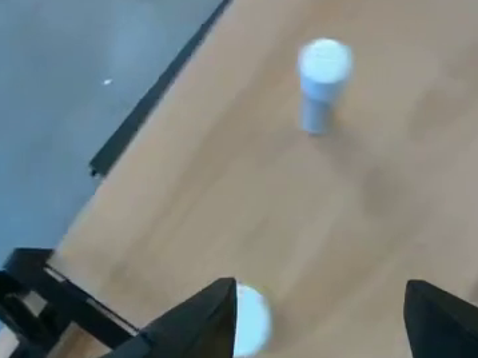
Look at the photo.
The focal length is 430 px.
State the distance between the gripper fingertips and the white cap at [323, 55]. I need it in centimetres. Roughly is fine. 10
